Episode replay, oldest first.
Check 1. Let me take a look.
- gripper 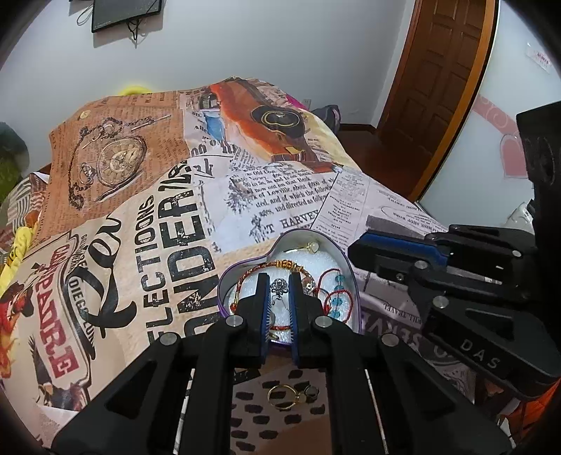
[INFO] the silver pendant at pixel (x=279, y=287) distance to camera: 15 cm
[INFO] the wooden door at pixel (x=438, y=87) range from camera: 109 cm
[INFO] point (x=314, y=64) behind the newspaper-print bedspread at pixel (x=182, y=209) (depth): 102 cm
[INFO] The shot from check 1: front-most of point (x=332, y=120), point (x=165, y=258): point (x=165, y=258)
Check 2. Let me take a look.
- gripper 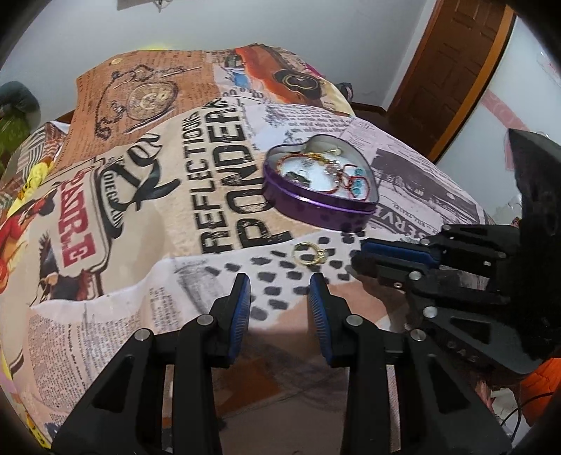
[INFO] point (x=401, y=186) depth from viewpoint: 22 cm
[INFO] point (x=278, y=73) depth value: 54 cm
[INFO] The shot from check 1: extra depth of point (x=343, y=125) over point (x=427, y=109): 54 cm
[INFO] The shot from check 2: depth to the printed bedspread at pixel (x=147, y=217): 15 cm
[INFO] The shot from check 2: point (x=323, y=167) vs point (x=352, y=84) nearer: point (x=323, y=167)
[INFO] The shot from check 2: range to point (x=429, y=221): 19 cm
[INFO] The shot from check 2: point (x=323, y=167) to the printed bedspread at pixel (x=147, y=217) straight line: 15 cm
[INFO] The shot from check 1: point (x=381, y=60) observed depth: 132 cm
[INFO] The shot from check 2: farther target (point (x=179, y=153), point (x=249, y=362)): point (x=179, y=153)
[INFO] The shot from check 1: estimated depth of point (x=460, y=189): 81 cm
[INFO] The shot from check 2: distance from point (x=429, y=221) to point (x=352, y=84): 188 cm
